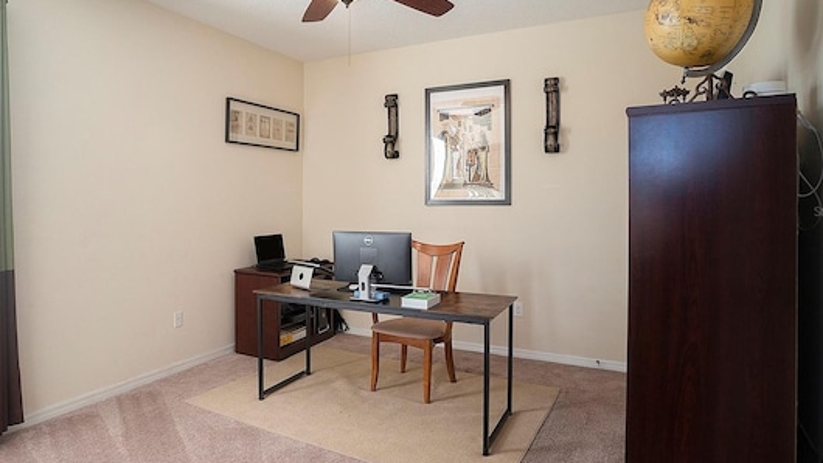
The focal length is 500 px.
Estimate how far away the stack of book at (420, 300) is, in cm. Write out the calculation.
Endpoints: (401, 300), (440, 301)
Physical span ≈ 20.5 cm
Apparent span = √((440 − 401)² + (301 − 300)²) = 39 px
Distance = focal length × physical span / apparent span = 500 × 20.5 / 39 = 262.8 cm
